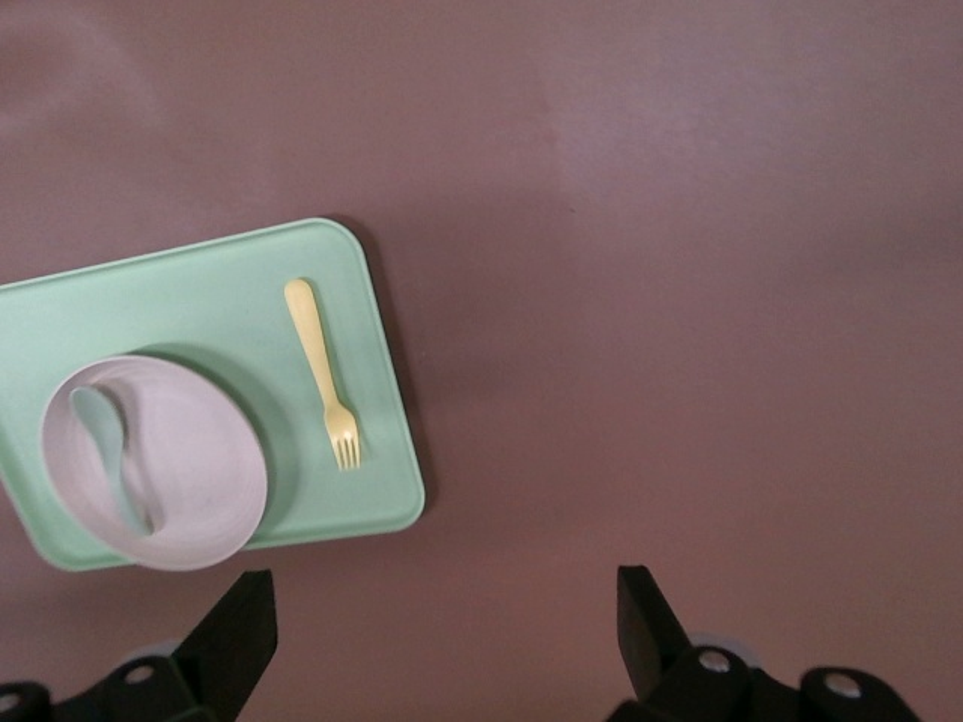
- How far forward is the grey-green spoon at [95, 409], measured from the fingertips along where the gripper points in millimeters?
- Approximately 321 millimetres
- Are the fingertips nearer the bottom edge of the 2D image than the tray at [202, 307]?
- Yes
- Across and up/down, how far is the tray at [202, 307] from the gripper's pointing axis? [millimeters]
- Left: 211 millimetres, up: 69 millimetres
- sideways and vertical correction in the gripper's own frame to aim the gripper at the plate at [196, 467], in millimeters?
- Left: 238 millimetres, down: 70 millimetres
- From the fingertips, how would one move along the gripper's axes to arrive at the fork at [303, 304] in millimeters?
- Left: 127 millimetres, up: 71 millimetres, forward: 298 millimetres
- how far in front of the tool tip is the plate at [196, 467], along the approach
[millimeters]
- Approximately 338 millimetres
